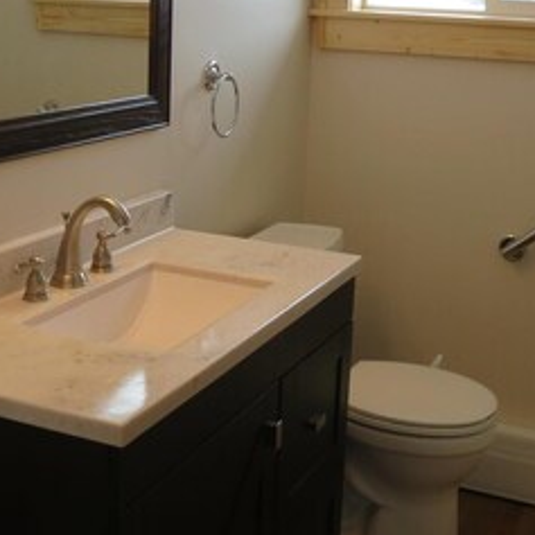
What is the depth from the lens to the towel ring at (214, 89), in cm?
266.4
